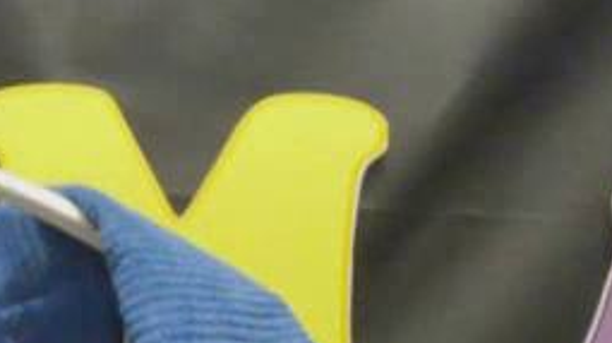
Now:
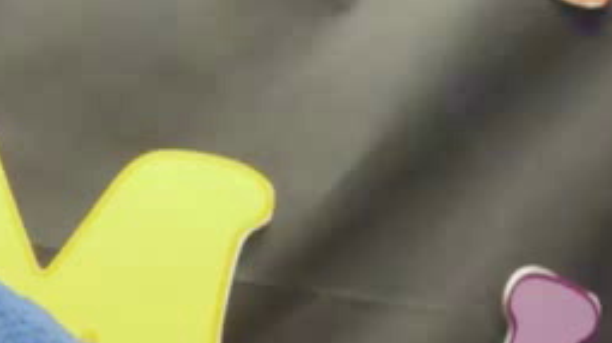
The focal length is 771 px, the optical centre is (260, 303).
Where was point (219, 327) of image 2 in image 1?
[349, 254]
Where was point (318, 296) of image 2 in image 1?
[437, 216]
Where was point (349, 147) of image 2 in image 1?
[450, 75]
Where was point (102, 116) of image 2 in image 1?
[213, 68]
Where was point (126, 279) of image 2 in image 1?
[258, 217]
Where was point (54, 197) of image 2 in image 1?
[180, 149]
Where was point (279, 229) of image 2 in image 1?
[395, 157]
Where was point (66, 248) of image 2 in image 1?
[198, 194]
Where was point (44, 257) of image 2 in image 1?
[179, 205]
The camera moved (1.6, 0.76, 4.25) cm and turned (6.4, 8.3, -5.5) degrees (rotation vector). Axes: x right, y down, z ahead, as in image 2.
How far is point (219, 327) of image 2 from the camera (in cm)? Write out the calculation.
In image 1: (349, 254)
Lens distortion: too large to triangulate
Estimated depth ≈ 59.8 cm
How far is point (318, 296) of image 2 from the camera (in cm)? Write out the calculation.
In image 1: (437, 216)
Lens distortion: too large to triangulate
Estimated depth ≈ 62.6 cm
